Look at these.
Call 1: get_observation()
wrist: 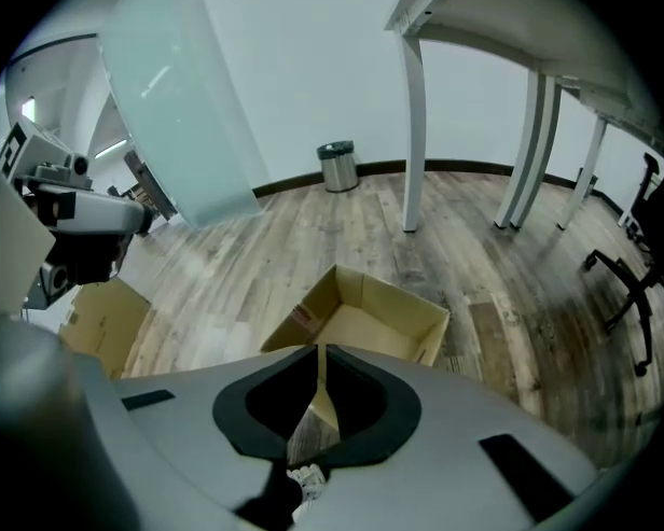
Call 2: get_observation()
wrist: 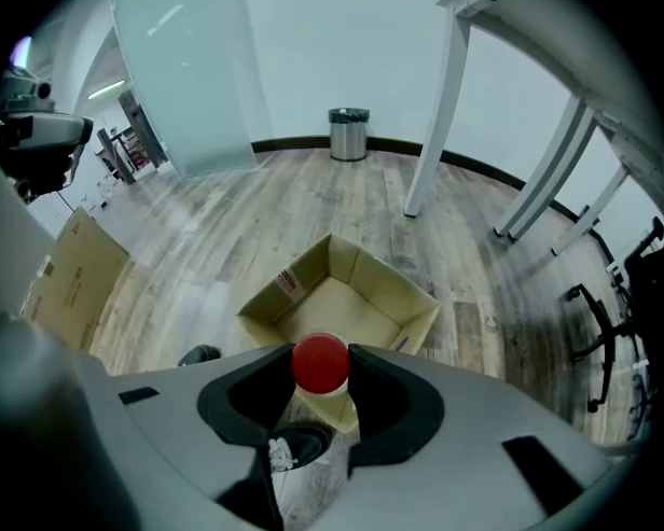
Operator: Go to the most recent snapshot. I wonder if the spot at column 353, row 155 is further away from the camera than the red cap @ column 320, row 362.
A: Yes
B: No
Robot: A
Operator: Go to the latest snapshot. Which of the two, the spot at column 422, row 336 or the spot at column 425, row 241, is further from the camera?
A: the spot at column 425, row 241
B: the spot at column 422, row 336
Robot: A
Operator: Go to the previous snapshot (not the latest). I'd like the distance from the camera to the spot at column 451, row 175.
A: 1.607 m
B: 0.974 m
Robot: B
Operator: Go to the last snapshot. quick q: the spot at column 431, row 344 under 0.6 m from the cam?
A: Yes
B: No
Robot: A
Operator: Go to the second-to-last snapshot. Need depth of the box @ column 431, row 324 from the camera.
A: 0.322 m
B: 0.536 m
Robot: A
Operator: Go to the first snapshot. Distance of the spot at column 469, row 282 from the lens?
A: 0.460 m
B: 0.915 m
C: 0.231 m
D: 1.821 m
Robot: A
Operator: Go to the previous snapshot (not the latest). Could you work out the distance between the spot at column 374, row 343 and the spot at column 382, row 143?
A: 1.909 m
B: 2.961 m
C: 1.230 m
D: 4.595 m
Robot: C
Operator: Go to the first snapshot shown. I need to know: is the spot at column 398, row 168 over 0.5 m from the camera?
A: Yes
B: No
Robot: A
